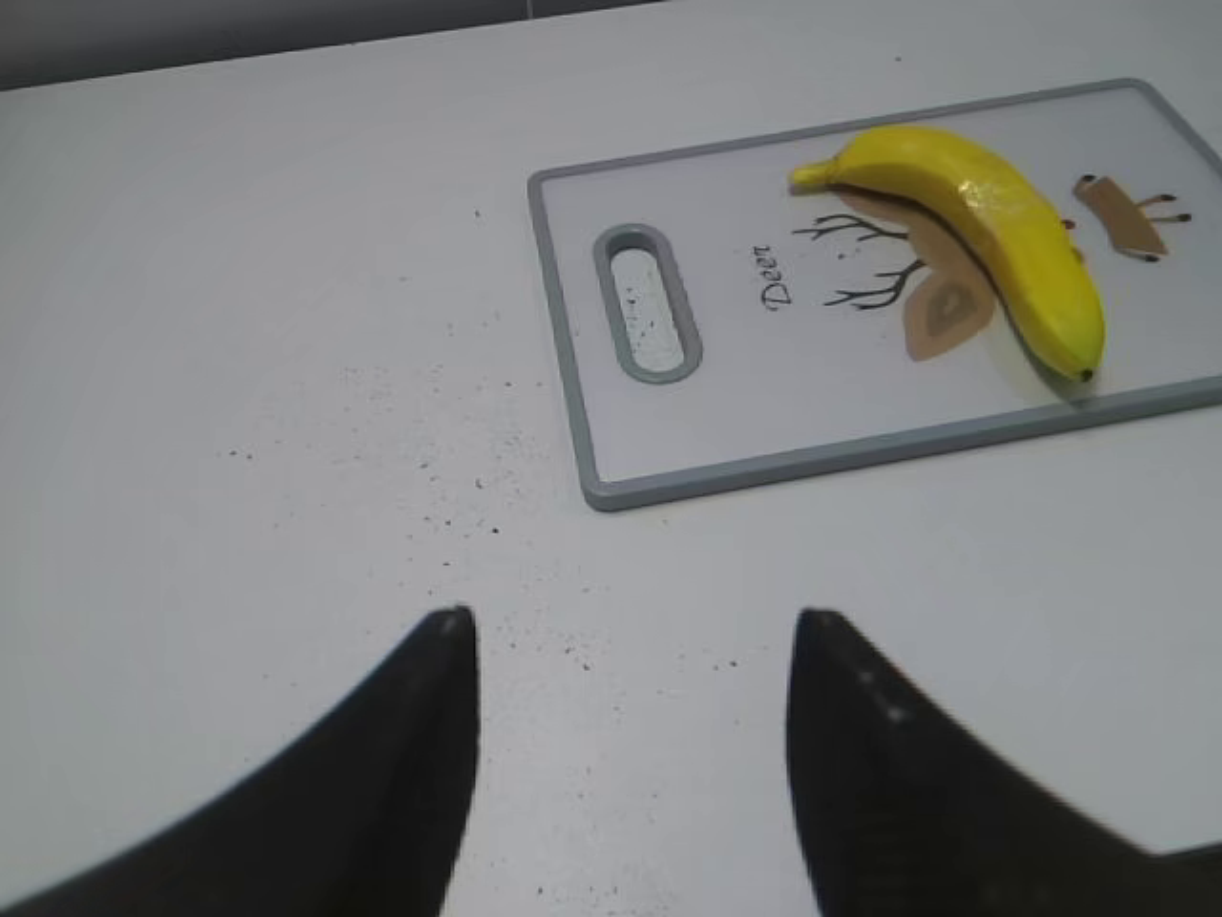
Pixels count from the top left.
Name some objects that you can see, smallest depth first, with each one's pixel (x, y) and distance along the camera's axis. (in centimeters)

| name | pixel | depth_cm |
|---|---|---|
| yellow banana | [1024, 245] | 42.7 |
| white cutting board | [785, 383] | 43.0 |

